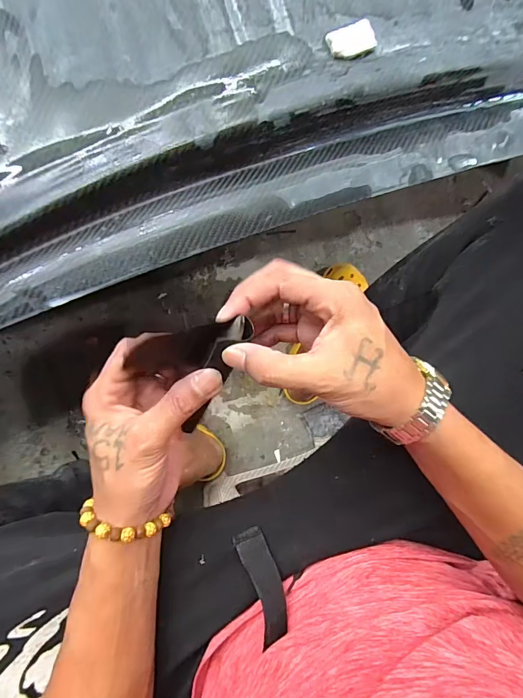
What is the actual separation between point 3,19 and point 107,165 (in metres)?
0.15

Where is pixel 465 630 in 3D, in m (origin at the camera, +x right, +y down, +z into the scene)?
(0.134, 0.185, 0.249)

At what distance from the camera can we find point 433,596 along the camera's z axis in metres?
0.30

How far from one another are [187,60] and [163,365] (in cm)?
29.4

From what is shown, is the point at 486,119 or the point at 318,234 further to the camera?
the point at 318,234

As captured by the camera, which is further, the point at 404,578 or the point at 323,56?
the point at 323,56

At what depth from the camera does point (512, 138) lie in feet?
1.40

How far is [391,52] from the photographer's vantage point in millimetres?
393

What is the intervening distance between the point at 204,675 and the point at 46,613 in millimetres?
146

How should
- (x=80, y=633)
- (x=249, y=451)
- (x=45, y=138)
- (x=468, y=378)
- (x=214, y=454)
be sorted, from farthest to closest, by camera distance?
1. (x=249, y=451)
2. (x=214, y=454)
3. (x=45, y=138)
4. (x=468, y=378)
5. (x=80, y=633)

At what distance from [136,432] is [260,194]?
0.869ft

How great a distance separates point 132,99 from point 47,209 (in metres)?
0.13

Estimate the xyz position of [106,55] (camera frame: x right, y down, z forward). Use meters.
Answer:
(-0.142, -0.270, 0.349)

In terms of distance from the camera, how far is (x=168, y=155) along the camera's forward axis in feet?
1.17

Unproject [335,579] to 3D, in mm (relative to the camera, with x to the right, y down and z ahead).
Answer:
(61, 189, 312)

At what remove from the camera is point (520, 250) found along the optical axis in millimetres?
276

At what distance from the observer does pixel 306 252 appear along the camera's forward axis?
0.71 meters

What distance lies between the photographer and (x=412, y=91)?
397 mm

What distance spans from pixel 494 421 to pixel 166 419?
0.845 ft

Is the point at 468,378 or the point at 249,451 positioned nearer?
the point at 468,378

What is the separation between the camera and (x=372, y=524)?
1.121ft

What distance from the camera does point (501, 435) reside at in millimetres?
306

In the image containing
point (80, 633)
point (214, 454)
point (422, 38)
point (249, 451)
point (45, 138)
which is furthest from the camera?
point (249, 451)
